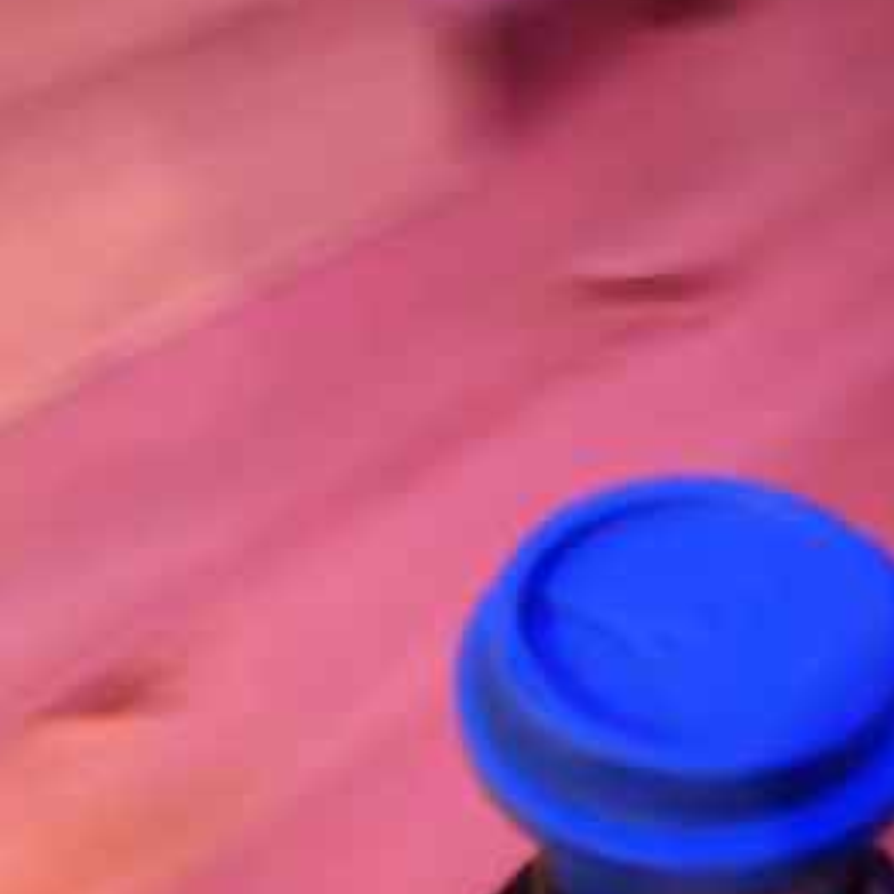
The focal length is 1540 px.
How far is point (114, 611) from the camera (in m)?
0.30
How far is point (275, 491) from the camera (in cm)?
32.2
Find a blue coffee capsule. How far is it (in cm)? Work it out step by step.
Position in the image: (707, 703)
Opposite edges: (465, 631), (872, 844)
Size in the image = √((872 − 465)² + (844 − 631)²) = 459 px
Real size ≈ 3.2 cm
Depth = focal length × real size / size in the image = 1540 × 3.2 / 459 = 10.7 cm
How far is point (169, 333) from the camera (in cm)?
35.8
